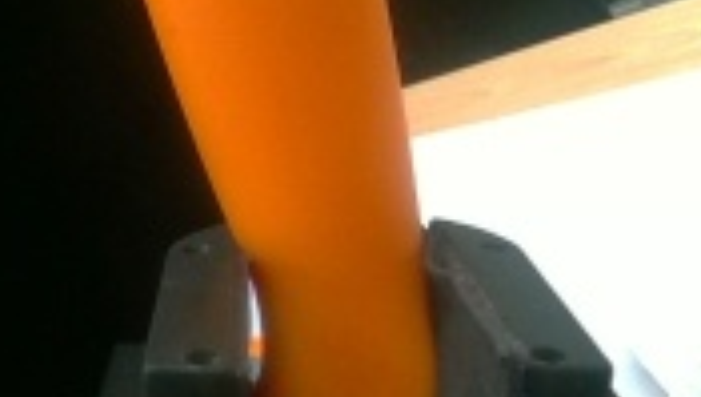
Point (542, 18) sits 1.402 m from the camera.
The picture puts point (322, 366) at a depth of 0.092 m.
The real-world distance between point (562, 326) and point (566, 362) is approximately 0.006 m.
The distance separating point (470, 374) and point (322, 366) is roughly 0.016 m.
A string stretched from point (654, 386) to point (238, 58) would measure 0.237 m.
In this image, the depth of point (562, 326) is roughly 0.083 m.
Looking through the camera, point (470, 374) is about 0.086 m away.
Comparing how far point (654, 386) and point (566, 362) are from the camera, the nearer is point (566, 362).
